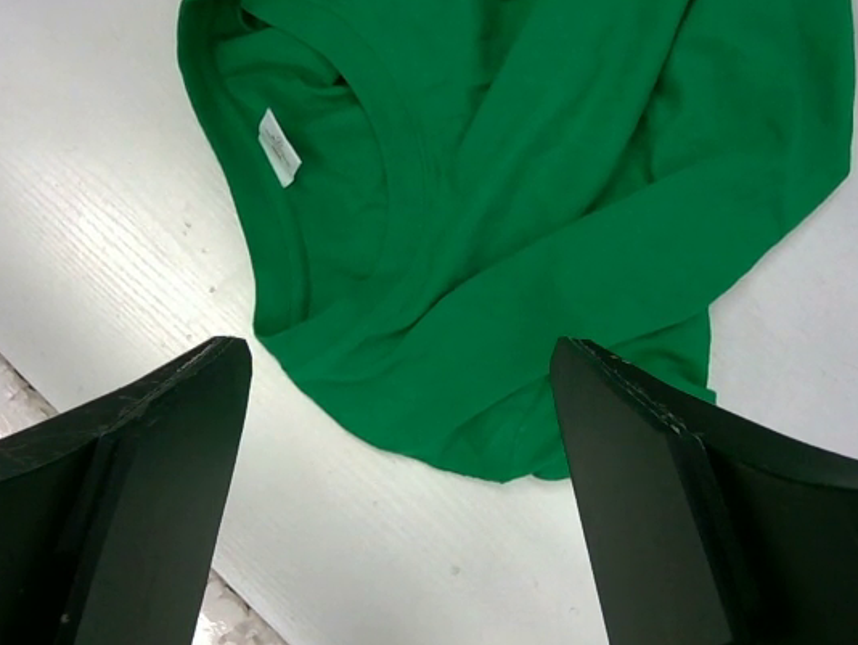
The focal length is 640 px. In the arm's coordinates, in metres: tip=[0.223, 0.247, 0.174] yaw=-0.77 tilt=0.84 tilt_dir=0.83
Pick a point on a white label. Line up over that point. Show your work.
White label: pixel (283, 160)
Going straight down, the gripper lands at: (414, 301)
Offset right in the picture: about -0.064 m
Offset up in the picture: about 0.069 m
Picture right, in the arm's axes = (cos(yaw), sin(yaw)) = (cos(-0.77), sin(-0.77)) = (0.718, -0.696)
Picture up, in the arm's axes = (-sin(yaw), cos(yaw)) = (0.696, 0.718)
Move = offset right * picture right + offset up * picture up = -0.064 * (0.718, -0.696) + 0.069 * (0.696, 0.718) = (0.002, 0.094) m
Target = tip + move = (0.223, 0.247) + (0.002, 0.094) = (0.225, 0.341) m
Distance to move = sqrt(0.002^2 + 0.094^2) = 0.094 m
Already lined up (within 0.02 m)? 0.094 >= 0.02, so no
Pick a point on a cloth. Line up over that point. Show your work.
Cloth: pixel (558, 100)
Going straight down, the gripper lands at: (414, 301)
Offset right in the picture: about 0.066 m
Offset up in the picture: about 0.092 m
Picture right, in the arm's axes = (cos(yaw), sin(yaw)) = (cos(-0.77), sin(-0.77)) = (0.718, -0.696)
Picture up, in the arm's axes = (-sin(yaw), cos(yaw)) = (0.696, 0.718)
Move = offset right * picture right + offset up * picture up = 0.066 * (0.718, -0.696) + 0.092 * (0.696, 0.718) = (0.111, 0.020) m
Target = tip + move = (0.223, 0.247) + (0.111, 0.020) = (0.334, 0.267) m
Distance to move = sqrt(0.111^2 + 0.020^2) = 0.113 m
Already lined up (within 0.02 m)? 0.113 >= 0.02, so no
